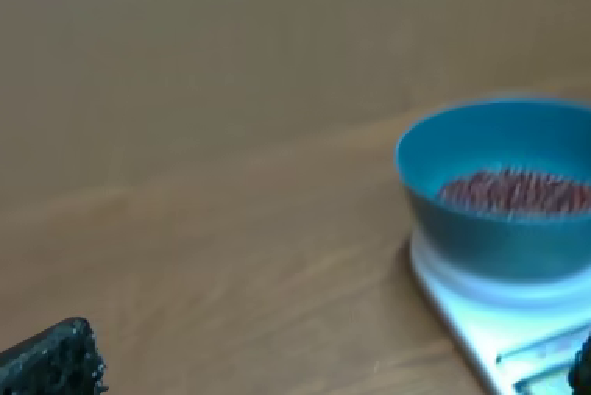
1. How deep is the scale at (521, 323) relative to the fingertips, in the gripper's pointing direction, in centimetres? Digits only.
16.4
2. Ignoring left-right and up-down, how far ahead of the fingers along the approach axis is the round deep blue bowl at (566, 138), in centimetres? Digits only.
29.3
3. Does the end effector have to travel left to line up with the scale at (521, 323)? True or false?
False.
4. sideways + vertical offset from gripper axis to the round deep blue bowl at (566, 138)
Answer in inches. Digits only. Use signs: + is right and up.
+6.7, -3.1
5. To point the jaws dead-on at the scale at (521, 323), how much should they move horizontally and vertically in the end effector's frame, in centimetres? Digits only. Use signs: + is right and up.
+10.6, -14.7
